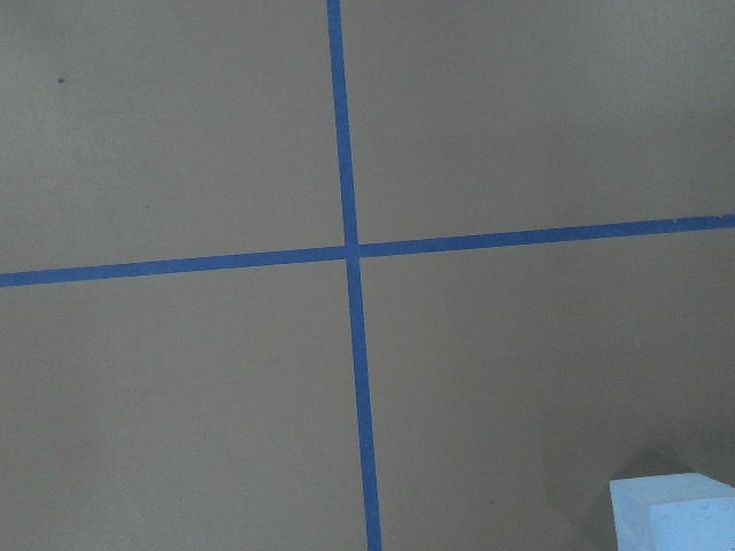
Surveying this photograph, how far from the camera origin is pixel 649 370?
376 millimetres

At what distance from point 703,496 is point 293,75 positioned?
39.8 cm

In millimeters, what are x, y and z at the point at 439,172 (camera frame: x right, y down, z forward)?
(54, -79, 399)

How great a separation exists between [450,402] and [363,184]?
0.173m

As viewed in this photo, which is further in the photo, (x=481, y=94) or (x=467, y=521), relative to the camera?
(x=481, y=94)

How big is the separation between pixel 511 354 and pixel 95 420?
309 millimetres

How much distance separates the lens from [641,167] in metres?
0.391

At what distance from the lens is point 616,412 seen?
375 millimetres

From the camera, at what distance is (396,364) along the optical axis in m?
0.387

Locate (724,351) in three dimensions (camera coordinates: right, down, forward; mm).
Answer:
(252, 52, 375)

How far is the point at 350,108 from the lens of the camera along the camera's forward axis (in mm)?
407

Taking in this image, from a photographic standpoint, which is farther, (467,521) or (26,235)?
(26,235)

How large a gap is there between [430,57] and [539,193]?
0.133 meters

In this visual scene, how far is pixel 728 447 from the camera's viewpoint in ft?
1.208

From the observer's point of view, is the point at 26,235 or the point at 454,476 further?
the point at 26,235

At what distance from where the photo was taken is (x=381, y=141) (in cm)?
40.4

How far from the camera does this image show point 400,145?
40.2 centimetres

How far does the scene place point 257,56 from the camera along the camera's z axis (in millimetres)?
415

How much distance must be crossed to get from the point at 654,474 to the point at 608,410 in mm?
53

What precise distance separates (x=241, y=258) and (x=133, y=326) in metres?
0.095

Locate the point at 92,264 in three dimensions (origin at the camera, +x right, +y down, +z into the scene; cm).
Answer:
(-21.0, -1.0, 40.6)
